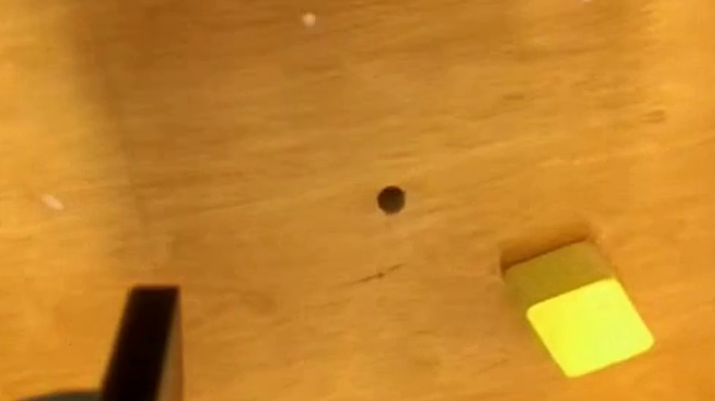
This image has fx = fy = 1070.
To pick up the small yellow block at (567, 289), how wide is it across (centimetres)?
3.0 centimetres wide.
